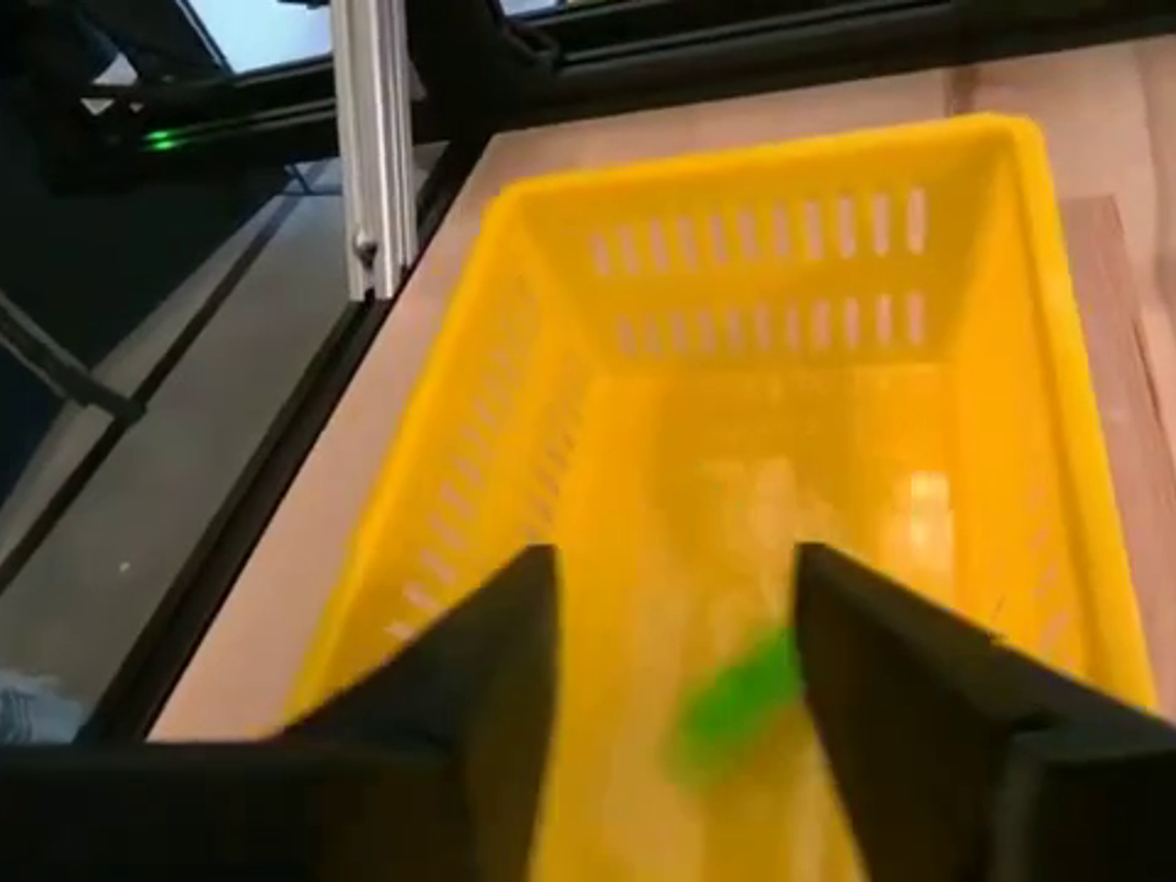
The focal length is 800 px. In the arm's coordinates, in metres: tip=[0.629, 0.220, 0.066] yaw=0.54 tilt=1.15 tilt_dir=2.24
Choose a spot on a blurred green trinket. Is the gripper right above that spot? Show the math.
Blurred green trinket: at (738, 706)
Going straight down, the gripper lands at: (757, 746)
Offset right in the image ≈ -0.003 m
Offset up in the image ≈ 0.007 m
Image right, in the arm's axes = (cos(yaw), sin(yaw)) = (cos(0.54), sin(0.54)) = (0.858, 0.514)
Image up, in the arm's axes = (-sin(yaw), cos(yaw)) = (-0.514, 0.858)
Move = offset right × image right + offset up × image up = -0.003 × (0.858, 0.514) + 0.007 × (-0.514, 0.858) = (-0.006, 0.004) m
Goal = tip + move = (0.629, 0.220) + (-0.006, 0.004) = (0.623, 0.224) m
Length of the move = √((-0.006)² + 0.004²) = 0.007 m
Lined up (within 0.02 m)? 0.007 < 0.02, so yes
